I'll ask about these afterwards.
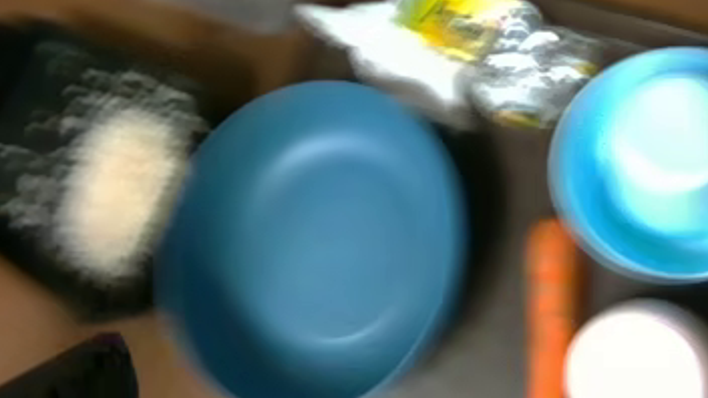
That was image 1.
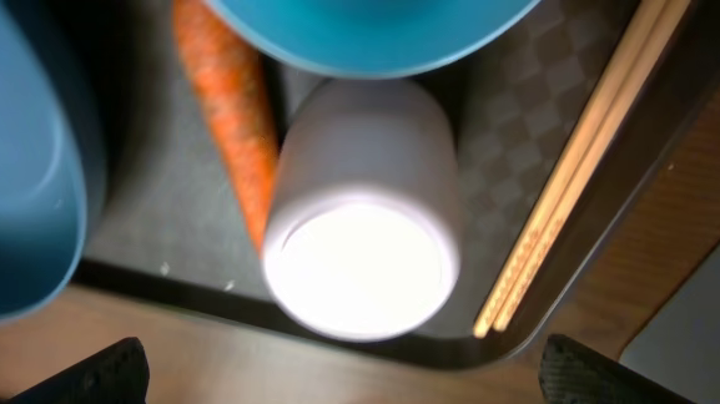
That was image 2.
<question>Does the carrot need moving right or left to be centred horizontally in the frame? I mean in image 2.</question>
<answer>right</answer>
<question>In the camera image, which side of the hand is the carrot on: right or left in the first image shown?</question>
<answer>right</answer>
